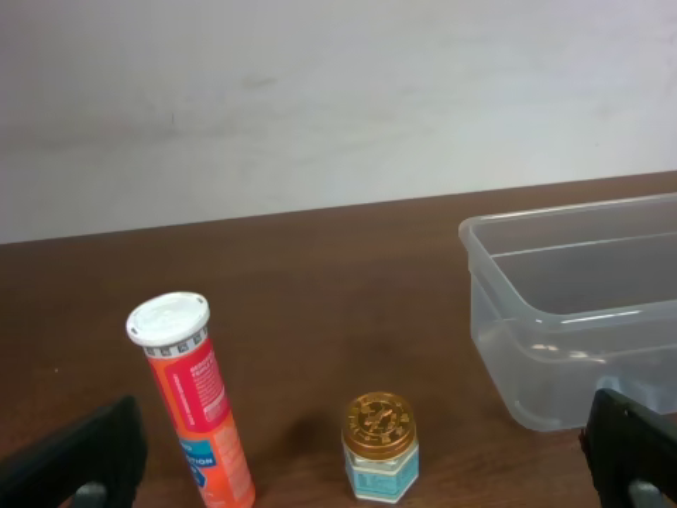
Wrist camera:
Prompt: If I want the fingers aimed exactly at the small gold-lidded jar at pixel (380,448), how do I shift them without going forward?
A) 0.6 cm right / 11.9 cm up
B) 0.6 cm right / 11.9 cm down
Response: B)

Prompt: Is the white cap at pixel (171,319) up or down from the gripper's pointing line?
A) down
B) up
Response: A)

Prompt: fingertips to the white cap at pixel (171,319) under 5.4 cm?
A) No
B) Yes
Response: A)

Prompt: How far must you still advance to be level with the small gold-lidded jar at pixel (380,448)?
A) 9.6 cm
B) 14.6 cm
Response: A)

